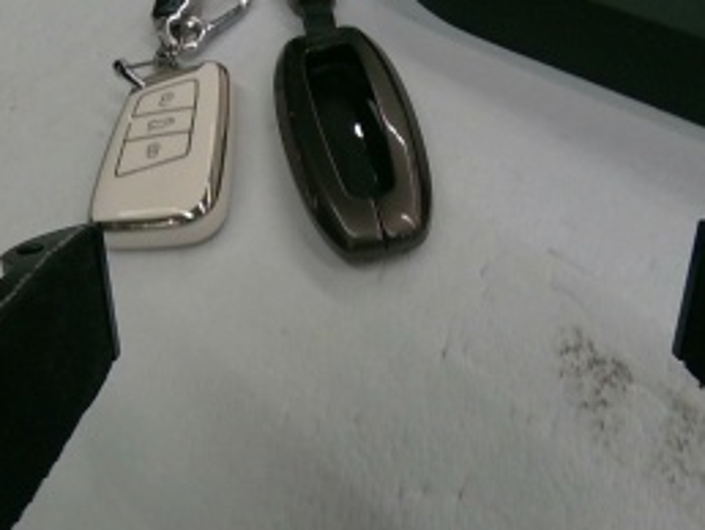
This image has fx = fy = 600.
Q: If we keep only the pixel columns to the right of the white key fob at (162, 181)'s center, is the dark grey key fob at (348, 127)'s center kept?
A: Yes.
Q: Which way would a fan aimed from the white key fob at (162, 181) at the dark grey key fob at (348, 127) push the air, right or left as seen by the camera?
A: Right.
